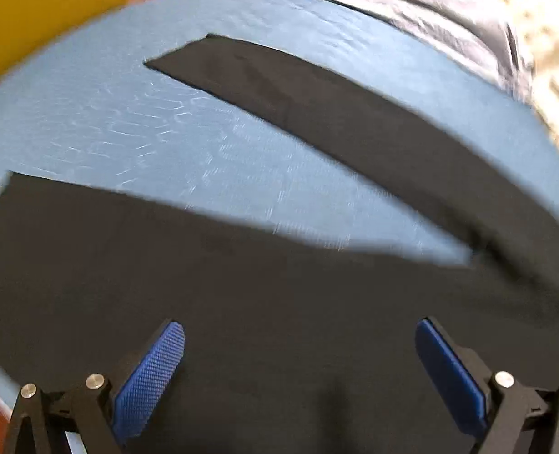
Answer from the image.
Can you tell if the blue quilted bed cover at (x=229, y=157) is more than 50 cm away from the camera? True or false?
False.

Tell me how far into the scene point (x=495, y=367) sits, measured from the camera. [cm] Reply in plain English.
17.7 cm.

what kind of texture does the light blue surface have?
It has a raised, quilted-looking pattern of wavy lines.

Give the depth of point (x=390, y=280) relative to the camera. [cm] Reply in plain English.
21.3 cm.

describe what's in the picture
A dark garment that looks like a pair of pants is spread out on a light blue quilted surface, with two blue-padded gripper fingers at the bottom of the frame.

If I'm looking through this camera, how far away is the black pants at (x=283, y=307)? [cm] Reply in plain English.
Roughly 18.8 cm.

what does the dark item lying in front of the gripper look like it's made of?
Some kind of fabric

